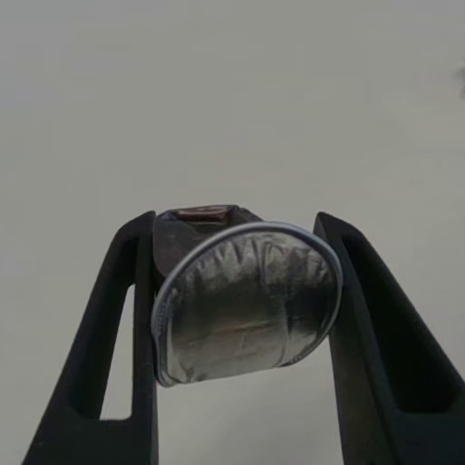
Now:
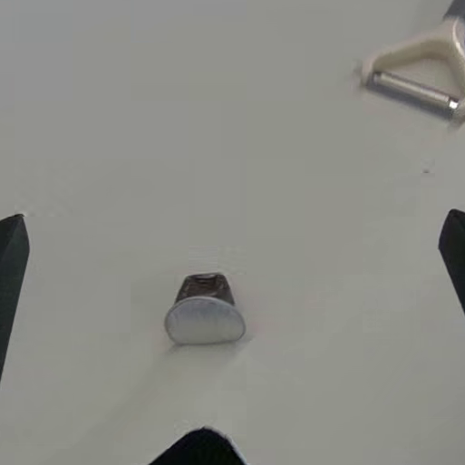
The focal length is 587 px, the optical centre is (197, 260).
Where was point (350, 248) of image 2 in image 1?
[455, 296]
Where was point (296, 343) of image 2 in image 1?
hidden
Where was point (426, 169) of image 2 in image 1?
out of view
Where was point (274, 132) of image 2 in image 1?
[361, 136]
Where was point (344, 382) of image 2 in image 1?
out of view
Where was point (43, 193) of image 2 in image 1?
[72, 179]
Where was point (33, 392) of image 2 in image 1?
hidden
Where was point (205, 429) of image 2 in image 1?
out of view
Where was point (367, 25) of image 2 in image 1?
out of view
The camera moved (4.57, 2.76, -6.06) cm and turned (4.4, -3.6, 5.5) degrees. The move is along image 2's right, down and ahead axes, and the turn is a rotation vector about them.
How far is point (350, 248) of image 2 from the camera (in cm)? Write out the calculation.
In image 1: (455, 296)
Lens distortion: small
With the camera's turn undone = (455, 296) rotated by (-4.4, 3.6, -5.5) degrees = (507, 316)
Shift in x = 507 - 350 = 157 px
Pixels from centre = 507 - 197 = 310 px
Depth = (focal length · move right - pixels from centre · move ahead) / shift = (587 · 4.57 - 310 · (-6.06)) / 157 = (2682.59 - (-1878.6)) / 157 = 4561.19 / 157 = 29.1 cm
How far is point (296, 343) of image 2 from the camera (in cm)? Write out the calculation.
In image 1: hidden, so can't triangulate
Estimated depth ≈ 27.1 cm
